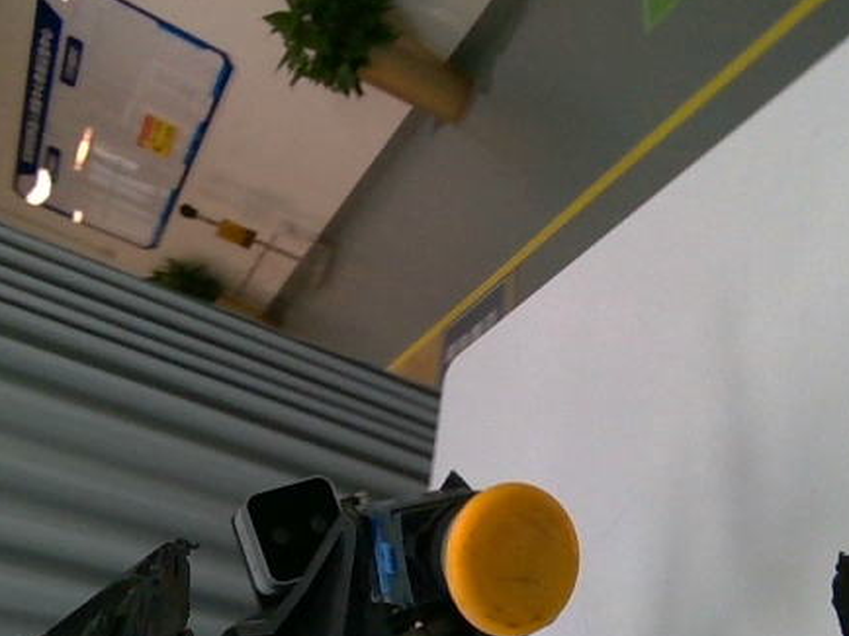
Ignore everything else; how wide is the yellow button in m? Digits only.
0.031

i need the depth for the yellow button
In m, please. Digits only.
0.167

